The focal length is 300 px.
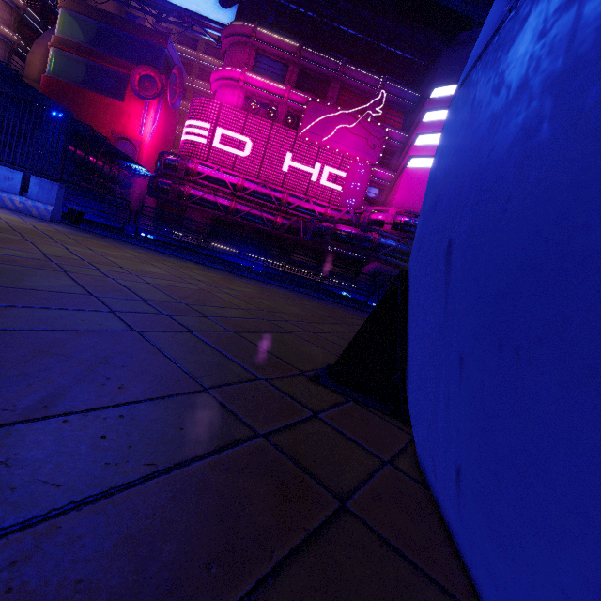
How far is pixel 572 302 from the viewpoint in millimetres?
539

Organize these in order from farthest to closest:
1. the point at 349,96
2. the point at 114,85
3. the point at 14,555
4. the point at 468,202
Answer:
the point at 114,85, the point at 349,96, the point at 468,202, the point at 14,555

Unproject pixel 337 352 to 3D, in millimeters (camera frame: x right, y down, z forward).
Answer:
(404, 568, 3273)

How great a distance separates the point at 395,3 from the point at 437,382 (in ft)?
261

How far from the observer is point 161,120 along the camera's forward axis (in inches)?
1681

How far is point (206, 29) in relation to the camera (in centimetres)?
3934

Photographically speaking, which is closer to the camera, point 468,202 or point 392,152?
point 468,202

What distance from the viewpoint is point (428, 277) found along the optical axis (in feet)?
4.04

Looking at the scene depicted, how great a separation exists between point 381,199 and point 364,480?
130 feet

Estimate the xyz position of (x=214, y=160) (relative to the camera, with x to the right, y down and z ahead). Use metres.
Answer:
(-9.44, -15.42, 33.00)

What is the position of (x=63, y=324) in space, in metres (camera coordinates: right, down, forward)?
(-1.49, 0.15, 1.89)

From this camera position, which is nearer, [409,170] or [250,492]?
[250,492]

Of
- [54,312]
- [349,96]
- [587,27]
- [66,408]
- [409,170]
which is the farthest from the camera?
[349,96]

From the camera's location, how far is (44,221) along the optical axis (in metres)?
7.50

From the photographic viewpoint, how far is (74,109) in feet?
127

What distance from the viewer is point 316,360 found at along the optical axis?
2766 mm

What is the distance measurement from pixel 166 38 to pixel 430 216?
53.5 metres

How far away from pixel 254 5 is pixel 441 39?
79.5 ft

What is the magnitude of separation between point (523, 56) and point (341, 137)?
38.0 meters

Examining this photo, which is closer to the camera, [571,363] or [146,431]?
[571,363]

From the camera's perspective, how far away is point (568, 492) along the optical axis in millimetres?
549

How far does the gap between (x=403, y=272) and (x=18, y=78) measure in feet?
79.6

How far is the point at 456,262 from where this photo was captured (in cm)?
95
